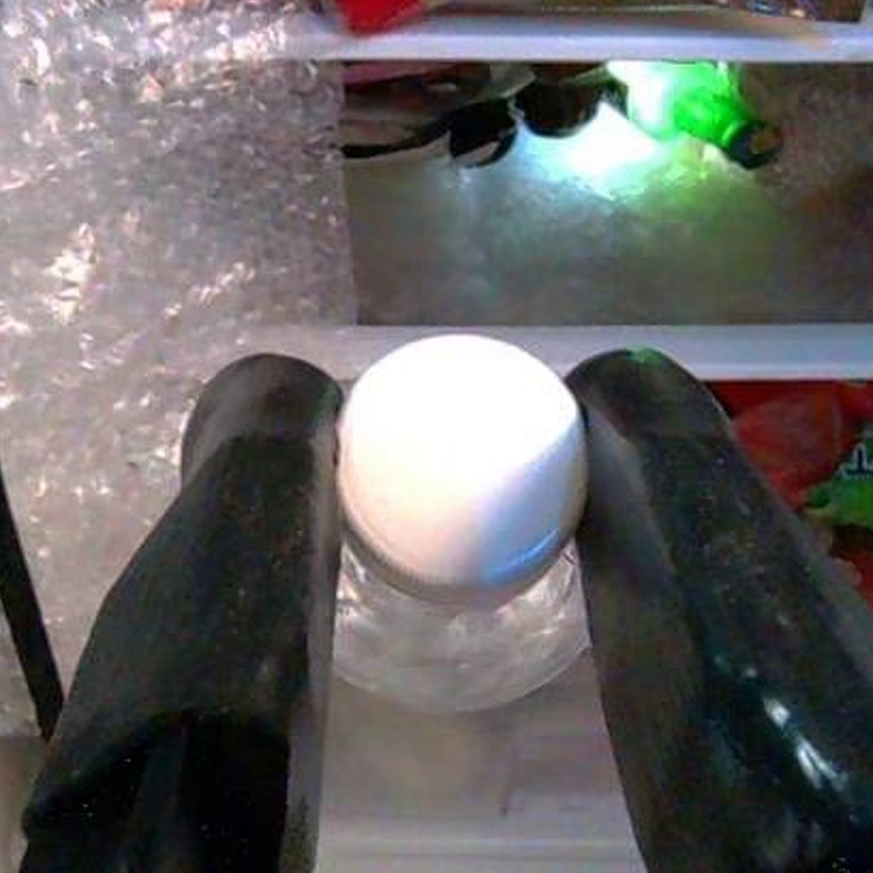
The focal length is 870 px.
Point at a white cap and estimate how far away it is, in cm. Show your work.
Position in the image: (461, 433)
Opposite edges: (462, 337), (462, 602)
Apparent size = 602 - 337 = 265 px
Actual size ~ 2.7 cm
Distance = focal length * actual size / apparent size = 870 * 2.7 / 265 = 8.9 cm
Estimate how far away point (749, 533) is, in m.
0.065
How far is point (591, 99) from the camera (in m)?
0.641
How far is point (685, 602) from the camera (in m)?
0.062
